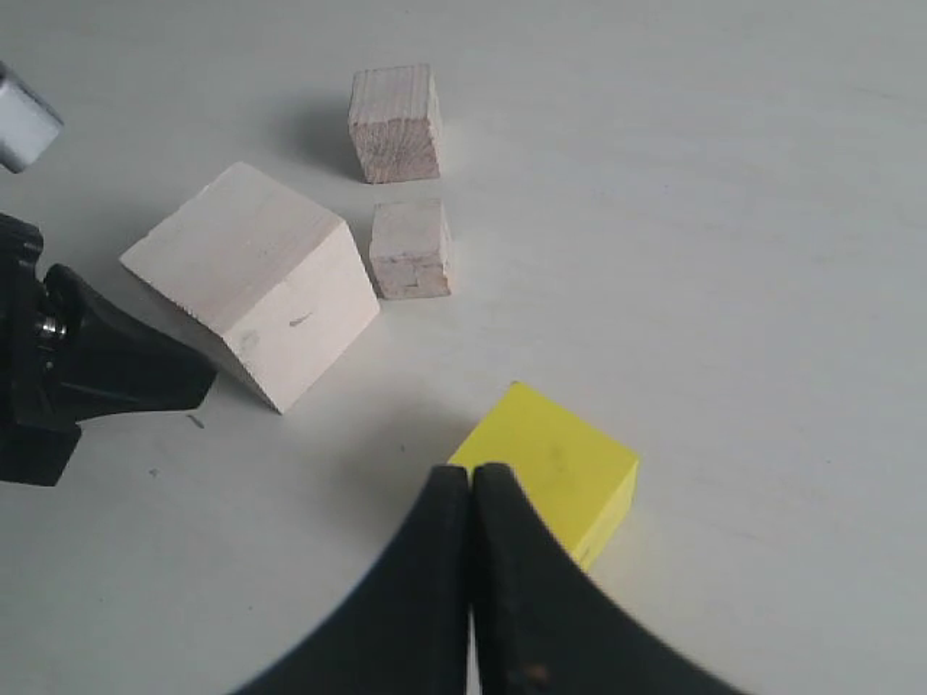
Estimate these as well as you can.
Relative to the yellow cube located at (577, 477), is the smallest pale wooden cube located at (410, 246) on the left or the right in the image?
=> left
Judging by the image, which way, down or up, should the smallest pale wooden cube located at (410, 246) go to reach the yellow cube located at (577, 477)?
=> down
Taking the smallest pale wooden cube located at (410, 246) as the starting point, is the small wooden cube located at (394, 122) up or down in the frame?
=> up
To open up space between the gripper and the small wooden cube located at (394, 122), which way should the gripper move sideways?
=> right
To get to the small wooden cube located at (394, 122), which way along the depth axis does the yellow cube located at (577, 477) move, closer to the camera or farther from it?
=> farther
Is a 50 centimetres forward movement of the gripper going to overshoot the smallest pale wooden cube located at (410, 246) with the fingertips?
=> yes
